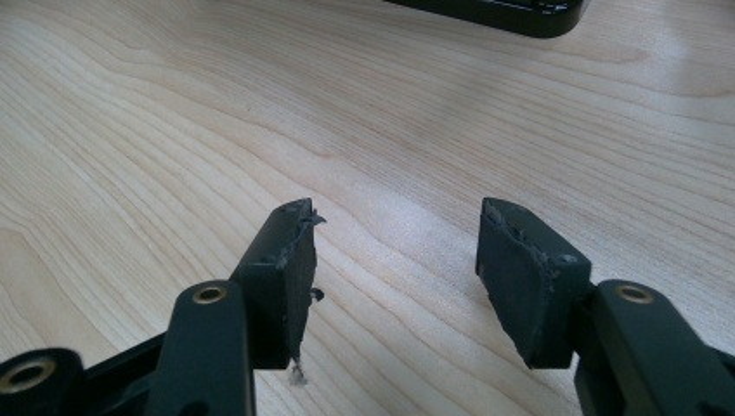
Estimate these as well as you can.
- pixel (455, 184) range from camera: 5.6 in.
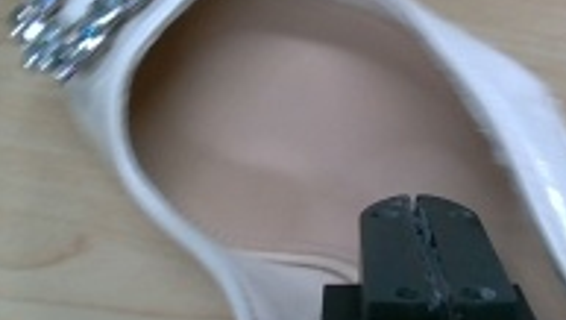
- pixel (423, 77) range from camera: 6.5 in.
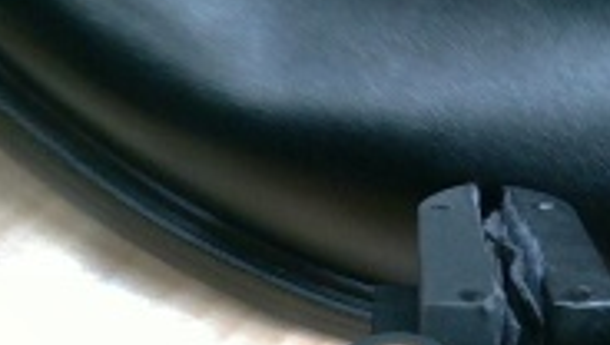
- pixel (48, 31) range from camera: 5.1 in.
